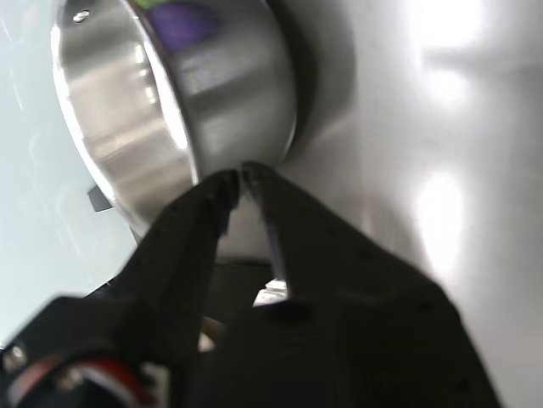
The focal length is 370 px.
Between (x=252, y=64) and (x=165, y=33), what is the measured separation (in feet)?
0.174

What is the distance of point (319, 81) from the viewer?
215mm

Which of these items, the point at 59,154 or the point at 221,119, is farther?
the point at 59,154

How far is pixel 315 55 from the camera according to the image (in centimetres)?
20.6

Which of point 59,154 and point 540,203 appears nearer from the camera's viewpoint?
point 540,203

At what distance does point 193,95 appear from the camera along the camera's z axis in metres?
0.156

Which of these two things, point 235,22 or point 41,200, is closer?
point 235,22

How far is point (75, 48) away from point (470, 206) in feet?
1.061

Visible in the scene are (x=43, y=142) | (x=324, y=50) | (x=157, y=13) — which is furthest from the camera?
(x=43, y=142)

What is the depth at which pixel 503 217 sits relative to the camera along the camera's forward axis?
16.7 centimetres

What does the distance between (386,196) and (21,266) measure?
559 millimetres

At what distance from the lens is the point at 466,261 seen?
19.8 centimetres

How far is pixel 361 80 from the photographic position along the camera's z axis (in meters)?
0.194

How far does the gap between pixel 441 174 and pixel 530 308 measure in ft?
0.361

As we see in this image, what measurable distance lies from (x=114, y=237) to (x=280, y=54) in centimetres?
51.0

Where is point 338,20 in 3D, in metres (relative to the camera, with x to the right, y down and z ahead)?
(0.042, -0.105, 0.181)

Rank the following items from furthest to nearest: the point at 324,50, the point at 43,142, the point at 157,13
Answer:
1. the point at 43,142
2. the point at 324,50
3. the point at 157,13

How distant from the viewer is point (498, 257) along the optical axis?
0.178m

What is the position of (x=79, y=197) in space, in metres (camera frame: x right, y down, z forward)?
(-0.298, -0.014, 0.534)

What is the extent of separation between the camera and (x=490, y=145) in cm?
15.6

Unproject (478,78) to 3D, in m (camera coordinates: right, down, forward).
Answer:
(0.106, -0.063, 0.143)

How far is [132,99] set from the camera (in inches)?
12.50

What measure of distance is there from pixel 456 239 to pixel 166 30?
19.6 cm
